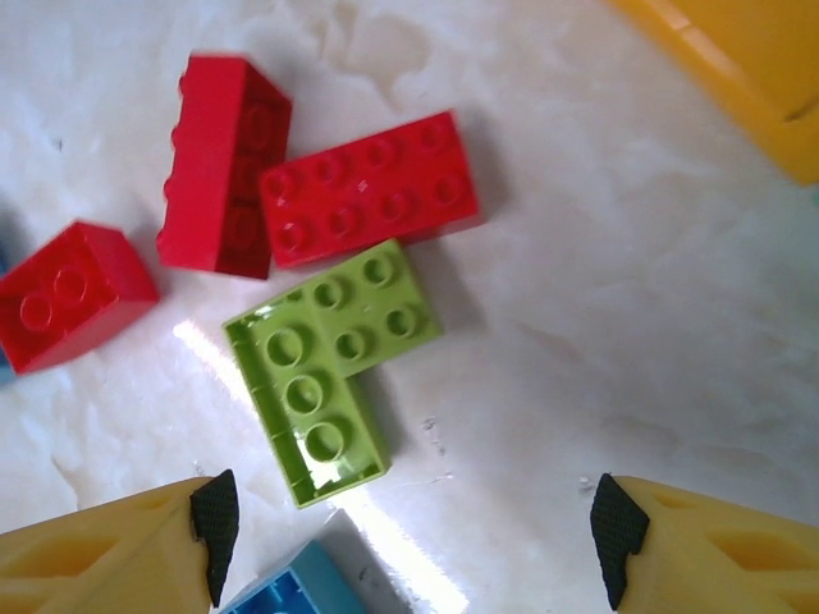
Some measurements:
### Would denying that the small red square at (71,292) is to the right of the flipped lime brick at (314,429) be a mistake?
no

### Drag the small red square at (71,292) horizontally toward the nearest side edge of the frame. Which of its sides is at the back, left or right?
right

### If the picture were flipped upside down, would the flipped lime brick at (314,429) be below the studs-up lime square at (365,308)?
no

